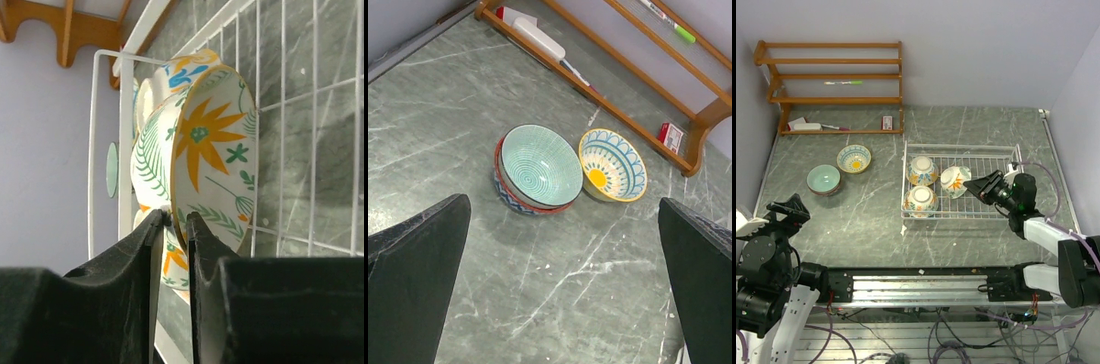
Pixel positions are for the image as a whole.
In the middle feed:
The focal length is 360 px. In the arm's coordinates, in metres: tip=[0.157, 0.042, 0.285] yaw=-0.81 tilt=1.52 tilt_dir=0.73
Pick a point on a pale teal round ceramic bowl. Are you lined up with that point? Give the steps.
Pale teal round ceramic bowl: pixel (540, 165)
Spot straight below the gripper: (413, 326)
Gap right in the picture ≈ 0.098 m
Gap up in the picture ≈ 0.196 m
Picture right, in the arm's axes = (cos(yaw), sin(yaw)) = (cos(-0.81), sin(-0.81)) = (0.689, -0.724)
Picture up, in the arm's axes = (-sin(yaw), cos(yaw)) = (0.724, 0.689)
Move = gap right × picture right + gap up × picture up = 0.098 × (0.689, -0.724) + 0.196 × (0.724, 0.689) = (0.209, 0.064) m
Target = tip + move = (0.157, 0.042) + (0.209, 0.064) = (0.366, 0.106) m
Length of the move = √(0.209² + 0.064²) = 0.219 m
Lined up (within 0.02 m)? 0.219 ≥ 0.02, so no
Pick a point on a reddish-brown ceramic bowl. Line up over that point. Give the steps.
Reddish-brown ceramic bowl: pixel (514, 199)
Spot straight below the gripper: (413, 326)
Gap right in the picture ≈ 0.069 m
Gap up in the picture ≈ 0.137 m
Picture right, in the arm's axes = (cos(yaw), sin(yaw)) = (cos(-0.81), sin(-0.81)) = (0.689, -0.724)
Picture up, in the arm's axes = (-sin(yaw), cos(yaw)) = (0.724, 0.689)
Move = gap right × picture right + gap up × picture up = 0.069 × (0.689, -0.724) + 0.137 × (0.724, 0.689) = (0.147, 0.044) m
Target = tip + move = (0.157, 0.042) + (0.147, 0.044) = (0.304, 0.086) m
Length of the move = √(0.147² + 0.044²) = 0.153 m
Already lined up (within 0.02 m)? 0.153 ≥ 0.02, so no
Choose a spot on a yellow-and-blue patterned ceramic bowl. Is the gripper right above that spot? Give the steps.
Yellow-and-blue patterned ceramic bowl: pixel (612, 165)
Spot straight below the gripper: (413, 326)
Gap right in the picture ≈ 0.237 m
Gap up in the picture ≈ 0.265 m
Picture right, in the arm's axes = (cos(yaw), sin(yaw)) = (cos(-0.81), sin(-0.81)) = (0.689, -0.724)
Picture up, in the arm's axes = (-sin(yaw), cos(yaw)) = (0.724, 0.689)
Move = gap right × picture right + gap up × picture up = 0.237 × (0.689, -0.724) + 0.265 × (0.724, 0.689) = (0.355, 0.011) m
Target = tip + move = (0.157, 0.042) + (0.355, 0.011) = (0.512, 0.053) m
Length of the move = √(0.355² + 0.011²) = 0.355 m
Lined up (within 0.02 m)? 0.355 ≥ 0.02, so no
